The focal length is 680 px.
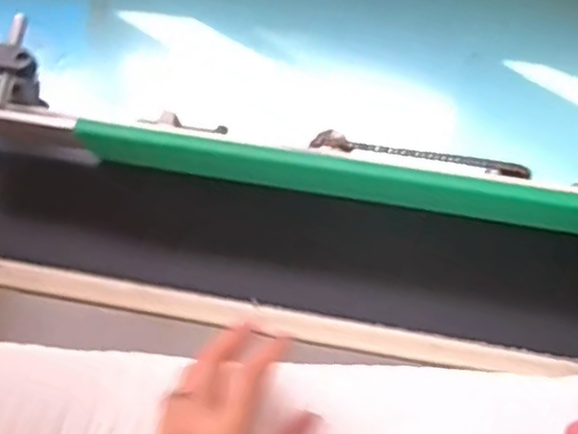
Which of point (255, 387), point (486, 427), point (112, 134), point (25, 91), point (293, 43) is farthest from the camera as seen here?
point (293, 43)

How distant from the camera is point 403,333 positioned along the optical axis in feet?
1.76

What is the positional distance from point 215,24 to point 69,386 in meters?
1.59

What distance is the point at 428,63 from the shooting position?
1909 millimetres

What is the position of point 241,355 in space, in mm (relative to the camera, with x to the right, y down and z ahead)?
(-29, 85, 411)

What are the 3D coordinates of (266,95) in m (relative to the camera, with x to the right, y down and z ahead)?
(-0.061, -0.331, 1.937)

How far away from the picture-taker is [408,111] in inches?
77.81

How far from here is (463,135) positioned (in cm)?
194.8

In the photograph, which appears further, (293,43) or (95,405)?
(293,43)

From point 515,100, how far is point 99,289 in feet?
4.94

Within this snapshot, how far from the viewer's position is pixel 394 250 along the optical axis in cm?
59.1

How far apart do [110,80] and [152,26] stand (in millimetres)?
179

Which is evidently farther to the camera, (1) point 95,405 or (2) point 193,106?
(2) point 193,106

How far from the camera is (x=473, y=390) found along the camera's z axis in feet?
1.48

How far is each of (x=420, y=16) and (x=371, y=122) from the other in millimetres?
308

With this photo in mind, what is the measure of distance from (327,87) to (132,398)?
1609mm

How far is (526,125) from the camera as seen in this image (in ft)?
5.98

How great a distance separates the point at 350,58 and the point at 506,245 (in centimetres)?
146.3

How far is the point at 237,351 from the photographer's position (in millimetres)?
415

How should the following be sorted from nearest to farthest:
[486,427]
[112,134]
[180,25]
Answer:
1. [486,427]
2. [112,134]
3. [180,25]

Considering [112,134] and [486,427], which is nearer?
[486,427]

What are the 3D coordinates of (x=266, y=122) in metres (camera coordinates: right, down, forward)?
(-0.063, -0.265, 1.992)

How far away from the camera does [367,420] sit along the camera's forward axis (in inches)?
17.85
